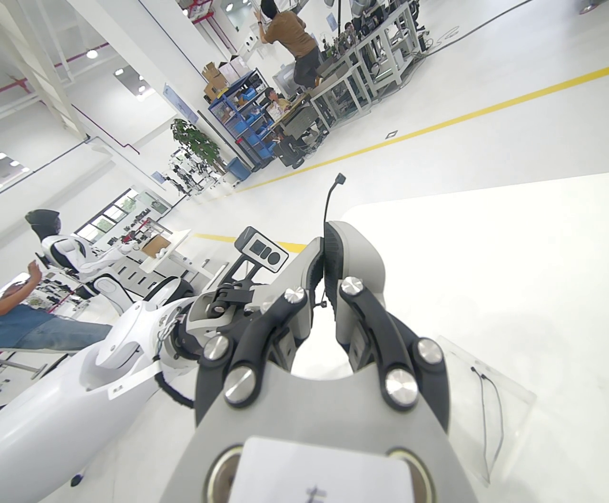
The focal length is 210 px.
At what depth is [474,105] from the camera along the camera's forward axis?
6.163 feet

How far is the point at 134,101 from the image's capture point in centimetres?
540.4

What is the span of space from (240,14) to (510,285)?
26.142ft

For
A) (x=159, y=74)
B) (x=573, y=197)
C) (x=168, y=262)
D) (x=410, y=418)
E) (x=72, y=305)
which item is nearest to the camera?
(x=410, y=418)

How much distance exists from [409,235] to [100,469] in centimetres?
272.7

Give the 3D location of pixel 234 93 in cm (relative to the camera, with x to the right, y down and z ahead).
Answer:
(-179.6, -288.3, 429.6)

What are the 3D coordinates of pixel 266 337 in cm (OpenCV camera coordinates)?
(-2.0, 3.5, 7.3)

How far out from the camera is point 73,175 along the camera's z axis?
496.9 cm

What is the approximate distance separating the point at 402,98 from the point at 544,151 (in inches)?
90.60

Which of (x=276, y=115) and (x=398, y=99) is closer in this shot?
(x=398, y=99)

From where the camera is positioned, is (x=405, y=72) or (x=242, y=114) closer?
(x=405, y=72)

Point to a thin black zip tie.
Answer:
[340, 179]

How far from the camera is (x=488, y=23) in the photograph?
9.519ft

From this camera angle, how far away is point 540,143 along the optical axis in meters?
1.243

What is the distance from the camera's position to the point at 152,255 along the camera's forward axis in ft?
7.756

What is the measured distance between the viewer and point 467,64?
2497 mm

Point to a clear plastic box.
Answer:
(495,381)

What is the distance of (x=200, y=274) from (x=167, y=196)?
14.963 ft

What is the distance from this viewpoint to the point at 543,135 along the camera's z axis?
127.3cm
